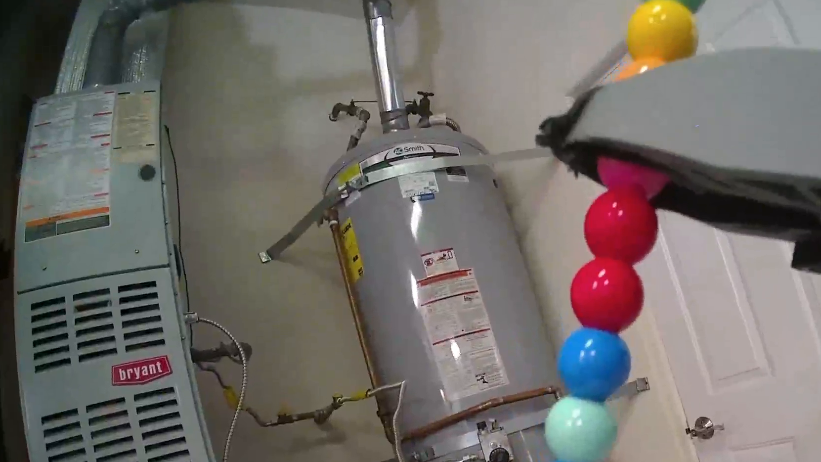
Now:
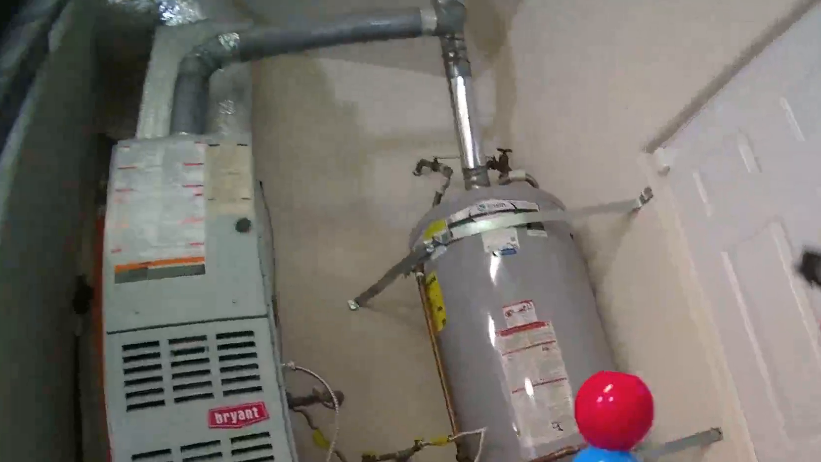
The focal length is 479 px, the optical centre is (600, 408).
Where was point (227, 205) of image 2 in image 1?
[132, 153]
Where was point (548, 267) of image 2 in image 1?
[469, 213]
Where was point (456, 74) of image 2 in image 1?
[376, 15]
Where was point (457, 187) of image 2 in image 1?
[374, 131]
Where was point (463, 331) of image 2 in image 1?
[380, 280]
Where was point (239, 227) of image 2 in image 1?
[143, 174]
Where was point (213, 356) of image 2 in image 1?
[115, 310]
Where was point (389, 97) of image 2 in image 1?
[307, 40]
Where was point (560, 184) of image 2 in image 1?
[484, 129]
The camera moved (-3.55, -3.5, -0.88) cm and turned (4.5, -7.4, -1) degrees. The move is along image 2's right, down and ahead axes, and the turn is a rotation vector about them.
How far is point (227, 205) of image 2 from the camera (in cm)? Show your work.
Same point in image 1: (132, 153)
Lens distortion: too large to triangulate
Depth ~ 97.1 cm
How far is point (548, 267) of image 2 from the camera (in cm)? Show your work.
Same point in image 1: (469, 213)
Lens distortion: small
Corrected for the turn = (469, 213) rotated by (-4.5, 7.4, 1) degrees = (539, 258)
Disparity in x = 539 - 548 = -9 px, too small to triangulate
Depth ~ 161.1 cm
